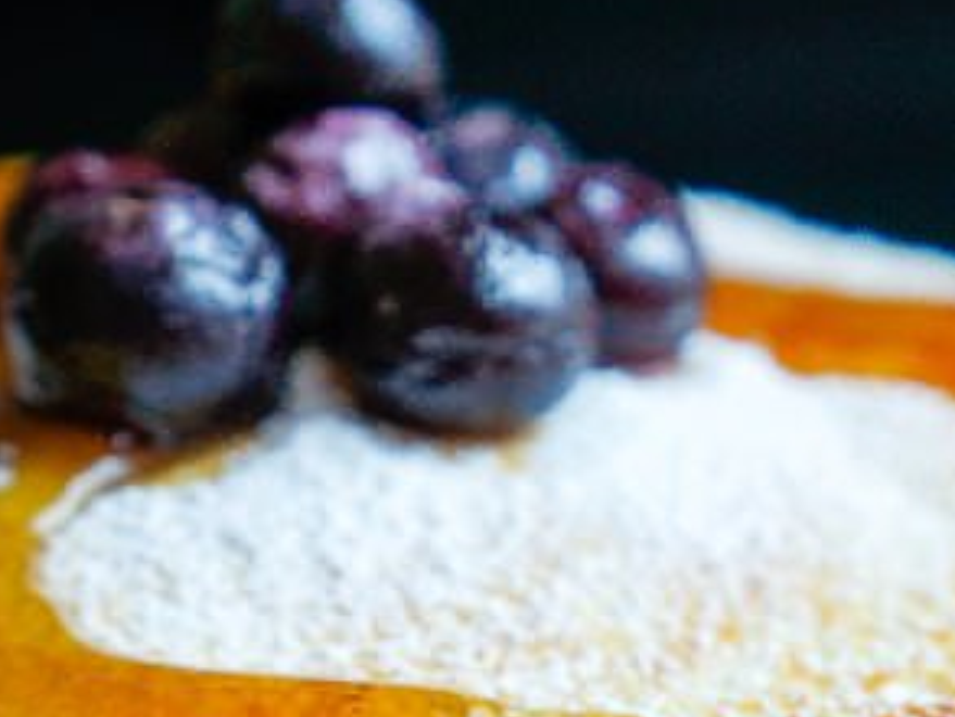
(1) Give me the width of the dark blueberry at (148,311), please. Use a full sentence.
Solution: A grasp on the dark blueberry at (148,311) requires a jaw opening of about 1.5 cm.
(2) Based on this photo, what's the distance between the dark blueberry at (148,311) and the blueberry cluster at (337,233)? Use a full sentence.
Solution: As the crow flies, the dark blueberry at (148,311) to the blueberry cluster at (337,233) is 1.4 cm.
(3) The blueberry cluster at (337,233) is how far from the camera? Use a full sentence.
Solution: The range from the camera to the blueberry cluster at (337,233) is 23.1 cm.
(4) Find the depth of the dark blueberry at (148,311). Use a full sentence.
Solution: The estimated depth of the dark blueberry at (148,311) from the camera is 22.2 cm.
